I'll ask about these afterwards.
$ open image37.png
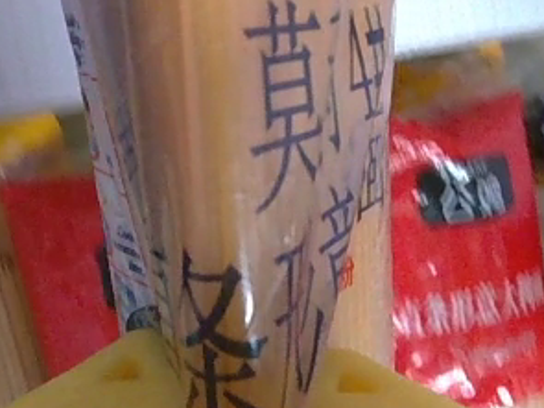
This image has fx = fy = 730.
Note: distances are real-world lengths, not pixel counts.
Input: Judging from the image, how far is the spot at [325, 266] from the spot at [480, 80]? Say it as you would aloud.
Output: Twenty-one centimetres.
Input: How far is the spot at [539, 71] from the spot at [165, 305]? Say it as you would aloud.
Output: Thirty-one centimetres.
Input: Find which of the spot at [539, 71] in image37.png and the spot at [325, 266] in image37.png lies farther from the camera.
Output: The spot at [539, 71] in image37.png.
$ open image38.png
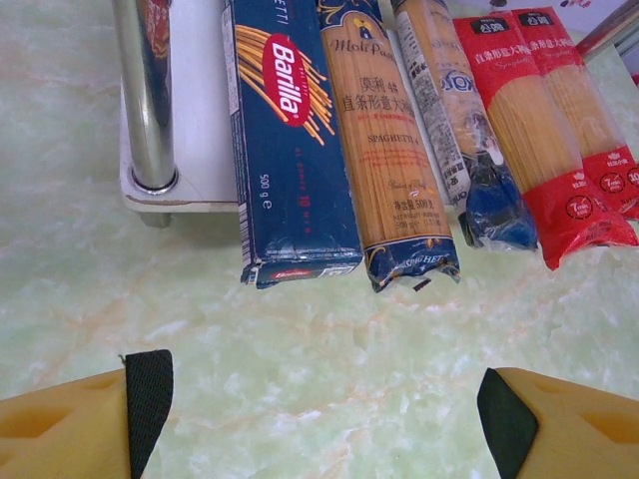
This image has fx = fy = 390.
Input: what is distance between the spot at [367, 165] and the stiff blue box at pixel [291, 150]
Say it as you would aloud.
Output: Seven centimetres.
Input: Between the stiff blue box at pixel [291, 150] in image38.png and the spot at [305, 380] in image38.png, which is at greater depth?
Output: The spot at [305, 380] in image38.png.
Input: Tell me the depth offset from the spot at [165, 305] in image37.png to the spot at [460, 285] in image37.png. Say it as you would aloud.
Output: Seventeen centimetres.
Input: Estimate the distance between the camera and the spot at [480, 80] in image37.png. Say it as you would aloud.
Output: Twenty-seven centimetres.
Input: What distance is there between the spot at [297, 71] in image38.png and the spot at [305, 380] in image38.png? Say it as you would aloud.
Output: Twenty-three centimetres.
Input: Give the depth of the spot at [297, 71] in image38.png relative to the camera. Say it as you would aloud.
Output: Twenty-eight centimetres.
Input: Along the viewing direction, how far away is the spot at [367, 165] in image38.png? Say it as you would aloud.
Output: Twenty-nine centimetres.
